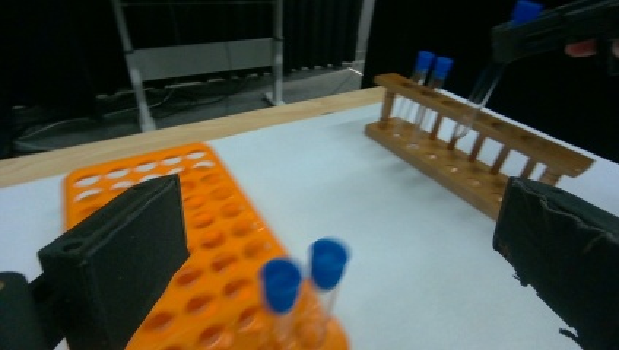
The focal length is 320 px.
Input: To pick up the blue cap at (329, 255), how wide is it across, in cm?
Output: My estimate is 1.3 cm.
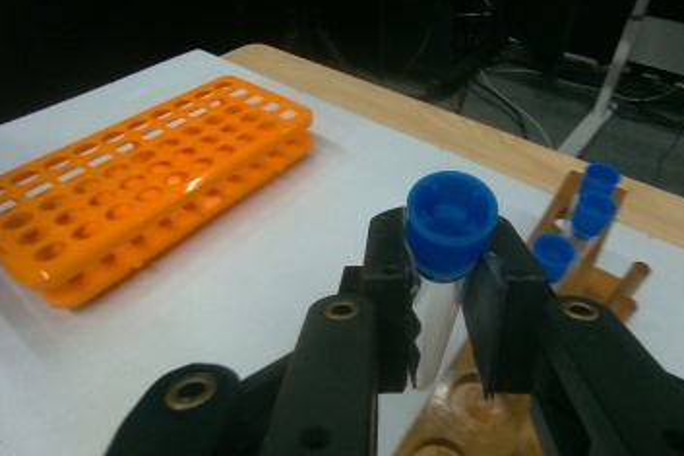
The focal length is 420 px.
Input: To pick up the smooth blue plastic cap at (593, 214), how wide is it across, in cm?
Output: My estimate is 1.4 cm.
